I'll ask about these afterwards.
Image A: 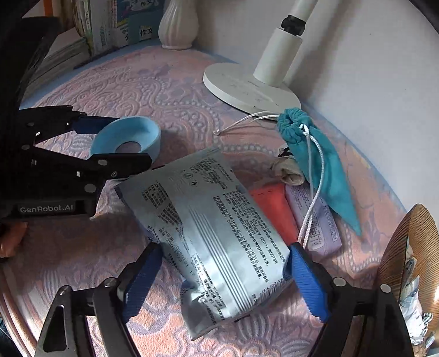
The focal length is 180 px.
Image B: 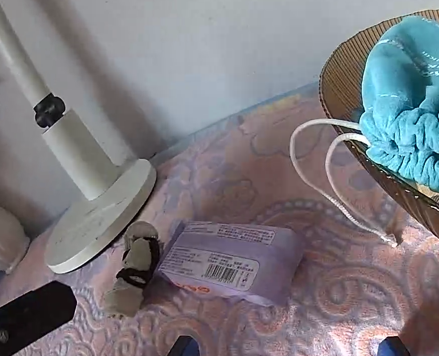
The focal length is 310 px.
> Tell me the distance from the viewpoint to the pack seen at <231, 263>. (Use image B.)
Roughly 15.4 cm.
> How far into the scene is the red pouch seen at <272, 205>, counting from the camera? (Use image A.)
13.9 cm or so.
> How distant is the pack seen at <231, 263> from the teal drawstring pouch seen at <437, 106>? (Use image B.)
Roughly 12.0 cm in a straight line.
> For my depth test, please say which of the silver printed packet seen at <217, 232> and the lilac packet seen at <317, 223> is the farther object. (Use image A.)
The lilac packet is the farther one.
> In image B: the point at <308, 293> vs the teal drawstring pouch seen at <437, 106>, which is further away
The point at <308, 293> is further away.
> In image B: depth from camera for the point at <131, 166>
Close to 35.9 cm.
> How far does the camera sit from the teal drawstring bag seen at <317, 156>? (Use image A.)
Close to 11.3 cm.
